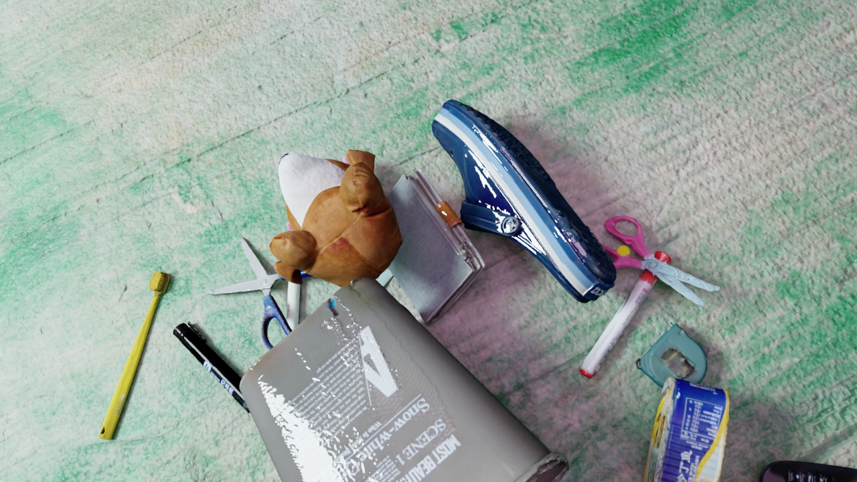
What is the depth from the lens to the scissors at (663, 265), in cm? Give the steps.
Edges: (604, 224), (704, 305)
True span across the line of sight ≈ 12.6 cm
Apparent span = √((704 − 604)² + (305 − 224)²) = 129 px
Focal length ≈ 610 px
Depth = focal length × true span ÷ apparent span = 610 × 12.6 ÷ 129 = 59.6 cm
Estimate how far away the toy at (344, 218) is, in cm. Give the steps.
Edges: (347, 150), (347, 285)
True span across the line of sight ≈ 13.2 cm
Apparent span = 285 − 150 = 135 px
Depth = focal length × true span ÷ apparent span = 610 × 13.2 ÷ 135 = 59.6 cm
